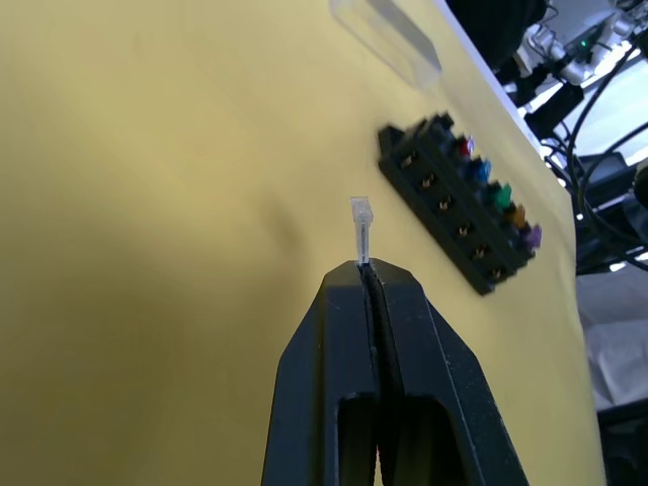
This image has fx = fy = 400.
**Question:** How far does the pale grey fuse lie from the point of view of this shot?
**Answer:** 4 inches

